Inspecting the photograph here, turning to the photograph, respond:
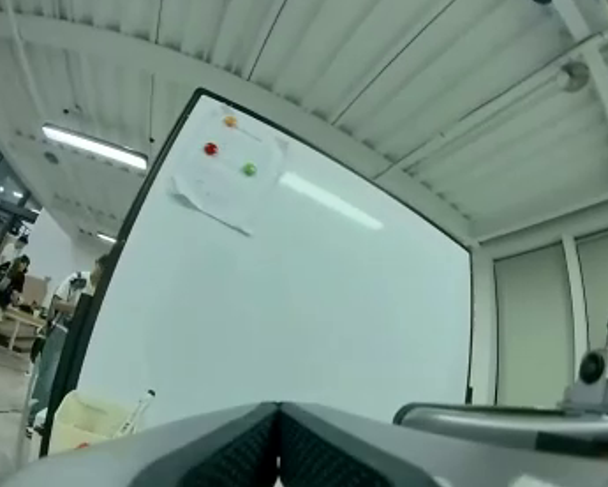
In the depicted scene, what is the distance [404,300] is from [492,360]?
2252 millimetres

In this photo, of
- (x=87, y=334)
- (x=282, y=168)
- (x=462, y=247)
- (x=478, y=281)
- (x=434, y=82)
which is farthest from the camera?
(x=478, y=281)

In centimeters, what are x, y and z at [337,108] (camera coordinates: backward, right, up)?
(-178.6, 23.9, 94.1)

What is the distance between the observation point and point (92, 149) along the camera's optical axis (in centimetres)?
195.9

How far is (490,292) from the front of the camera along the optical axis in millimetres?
2375

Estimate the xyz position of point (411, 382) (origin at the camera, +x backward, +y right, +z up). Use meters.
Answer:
(-0.652, 0.304, -0.374)

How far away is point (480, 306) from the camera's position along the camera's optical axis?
2.383 meters

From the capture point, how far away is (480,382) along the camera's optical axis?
2.053 m

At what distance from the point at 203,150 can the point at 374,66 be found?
1.413 m

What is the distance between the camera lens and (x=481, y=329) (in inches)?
89.35

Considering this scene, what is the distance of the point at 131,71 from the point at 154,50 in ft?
1.180

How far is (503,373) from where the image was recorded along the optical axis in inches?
81.76

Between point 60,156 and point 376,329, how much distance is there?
3.507 m

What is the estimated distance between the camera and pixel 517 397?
187.1cm

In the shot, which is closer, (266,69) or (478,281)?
(266,69)

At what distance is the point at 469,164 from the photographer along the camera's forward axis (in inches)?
77.16

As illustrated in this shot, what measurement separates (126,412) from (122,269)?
23.7 centimetres

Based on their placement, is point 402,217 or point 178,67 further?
point 178,67

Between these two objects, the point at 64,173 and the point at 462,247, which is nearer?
the point at 462,247

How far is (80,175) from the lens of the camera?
283.2 centimetres

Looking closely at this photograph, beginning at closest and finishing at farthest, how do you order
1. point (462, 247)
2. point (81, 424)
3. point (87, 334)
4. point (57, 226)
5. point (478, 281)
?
1. point (81, 424)
2. point (87, 334)
3. point (462, 247)
4. point (478, 281)
5. point (57, 226)

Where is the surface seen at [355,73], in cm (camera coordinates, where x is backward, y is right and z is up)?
(-152.6, 32.3, 105.2)

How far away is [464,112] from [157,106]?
227.2 centimetres
